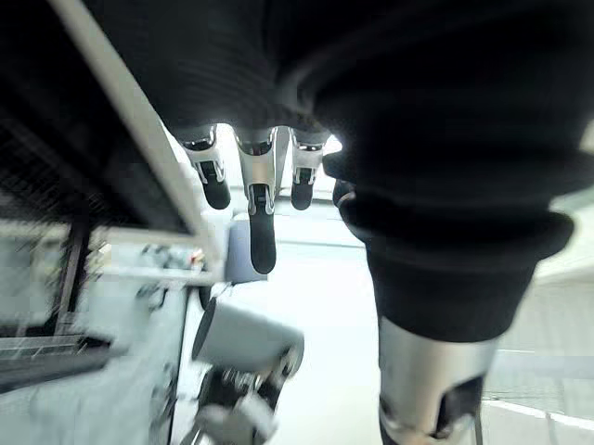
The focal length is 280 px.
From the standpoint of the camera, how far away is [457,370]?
83 mm

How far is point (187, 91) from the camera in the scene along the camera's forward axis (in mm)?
86

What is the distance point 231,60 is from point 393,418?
13.6cm

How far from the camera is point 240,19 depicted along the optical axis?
0.190 ft

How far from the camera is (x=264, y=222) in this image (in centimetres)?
18.8

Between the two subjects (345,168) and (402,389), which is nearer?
(345,168)

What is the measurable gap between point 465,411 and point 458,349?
28 millimetres

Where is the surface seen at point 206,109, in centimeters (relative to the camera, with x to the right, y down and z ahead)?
(-3.4, -4.1, 9.7)

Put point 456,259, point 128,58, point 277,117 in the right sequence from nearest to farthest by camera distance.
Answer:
1. point 456,259
2. point 128,58
3. point 277,117

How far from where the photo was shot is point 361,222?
0.073 meters

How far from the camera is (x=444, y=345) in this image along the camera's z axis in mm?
79

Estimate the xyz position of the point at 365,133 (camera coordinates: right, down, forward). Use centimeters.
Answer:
(1.3, -2.2, 6.5)

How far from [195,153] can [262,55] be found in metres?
0.092

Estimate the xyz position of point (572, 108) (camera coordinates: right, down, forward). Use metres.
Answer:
(0.048, -0.022, 0.051)

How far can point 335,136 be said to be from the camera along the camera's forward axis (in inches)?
3.03

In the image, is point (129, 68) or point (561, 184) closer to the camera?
point (561, 184)

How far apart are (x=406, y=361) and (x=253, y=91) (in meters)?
0.094

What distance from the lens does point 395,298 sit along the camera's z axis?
81 millimetres

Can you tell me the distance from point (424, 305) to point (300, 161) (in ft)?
0.350

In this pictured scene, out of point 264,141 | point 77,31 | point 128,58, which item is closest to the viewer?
point 128,58

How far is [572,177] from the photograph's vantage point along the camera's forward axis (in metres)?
0.063
